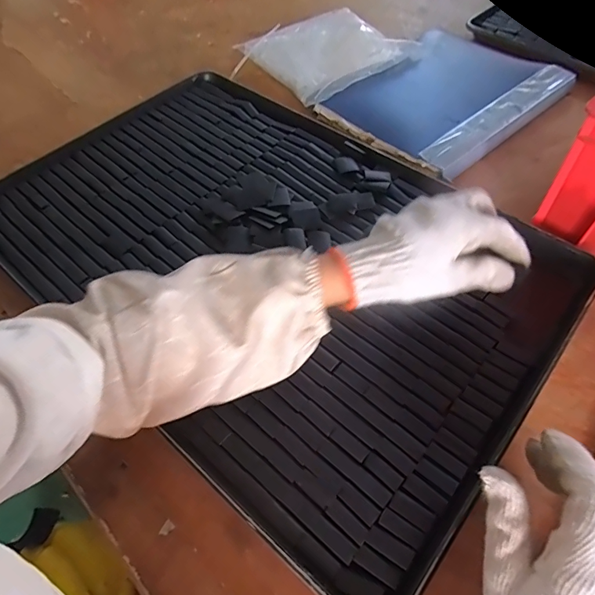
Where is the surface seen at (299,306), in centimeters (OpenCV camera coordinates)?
(0.1, 0.7, 31.5)

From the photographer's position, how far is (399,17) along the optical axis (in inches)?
32.42

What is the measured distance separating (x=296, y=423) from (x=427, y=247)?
0.565ft

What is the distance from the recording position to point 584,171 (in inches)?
16.24

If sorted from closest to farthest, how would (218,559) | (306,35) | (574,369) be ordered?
(218,559) < (574,369) < (306,35)

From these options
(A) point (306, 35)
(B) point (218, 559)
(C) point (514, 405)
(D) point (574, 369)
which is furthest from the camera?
(A) point (306, 35)

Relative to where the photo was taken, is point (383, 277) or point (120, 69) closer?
point (383, 277)

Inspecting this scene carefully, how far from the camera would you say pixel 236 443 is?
344 mm

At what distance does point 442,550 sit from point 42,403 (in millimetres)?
267

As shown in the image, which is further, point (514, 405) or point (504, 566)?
point (514, 405)

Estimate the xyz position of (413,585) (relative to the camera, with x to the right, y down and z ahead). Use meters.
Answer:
(0.076, 0.188, 0.284)

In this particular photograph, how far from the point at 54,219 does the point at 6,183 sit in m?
0.097

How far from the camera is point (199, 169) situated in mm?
534

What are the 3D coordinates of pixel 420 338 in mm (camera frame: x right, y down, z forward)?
(112, 37, 395)

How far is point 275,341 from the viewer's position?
322mm

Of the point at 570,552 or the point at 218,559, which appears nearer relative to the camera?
the point at 570,552

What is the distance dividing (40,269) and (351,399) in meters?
0.364

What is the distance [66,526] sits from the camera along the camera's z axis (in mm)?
456

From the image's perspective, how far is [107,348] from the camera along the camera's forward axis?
0.283m

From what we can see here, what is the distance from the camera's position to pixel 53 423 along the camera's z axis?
233mm

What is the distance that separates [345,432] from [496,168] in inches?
15.69

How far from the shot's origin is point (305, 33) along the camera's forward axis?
0.704m

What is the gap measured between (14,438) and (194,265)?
0.159 metres
